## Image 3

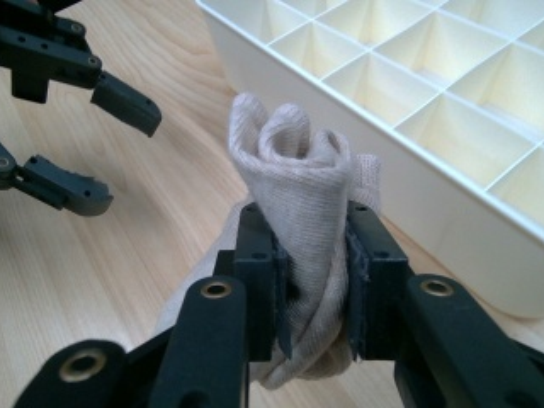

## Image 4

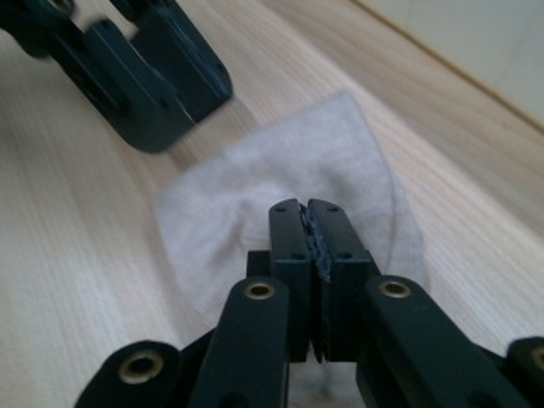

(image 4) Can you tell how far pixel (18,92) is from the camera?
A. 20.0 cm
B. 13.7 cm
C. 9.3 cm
A.
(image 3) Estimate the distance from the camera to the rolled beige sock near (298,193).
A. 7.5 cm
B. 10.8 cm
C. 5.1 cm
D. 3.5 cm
A.
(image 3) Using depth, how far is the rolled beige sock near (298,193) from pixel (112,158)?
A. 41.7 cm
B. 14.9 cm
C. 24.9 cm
C.
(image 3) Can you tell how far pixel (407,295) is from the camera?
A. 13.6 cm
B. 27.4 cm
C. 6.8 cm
C.
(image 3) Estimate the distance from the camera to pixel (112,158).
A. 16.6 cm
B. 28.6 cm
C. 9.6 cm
B.
